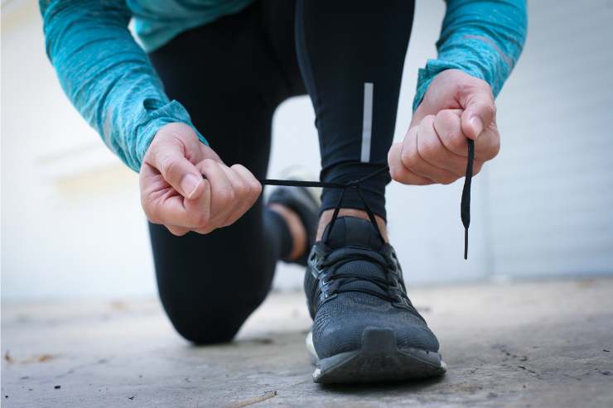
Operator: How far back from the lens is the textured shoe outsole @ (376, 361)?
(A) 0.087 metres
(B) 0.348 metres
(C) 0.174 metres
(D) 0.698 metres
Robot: D
